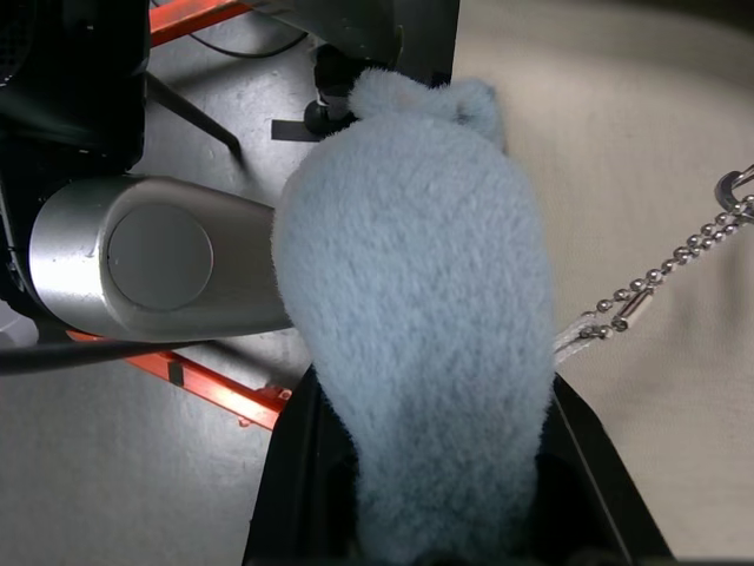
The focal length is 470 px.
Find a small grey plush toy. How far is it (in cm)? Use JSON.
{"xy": [412, 268], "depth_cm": 6.0}
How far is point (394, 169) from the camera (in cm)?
6.3
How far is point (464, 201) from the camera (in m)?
0.062
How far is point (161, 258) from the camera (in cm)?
23.9
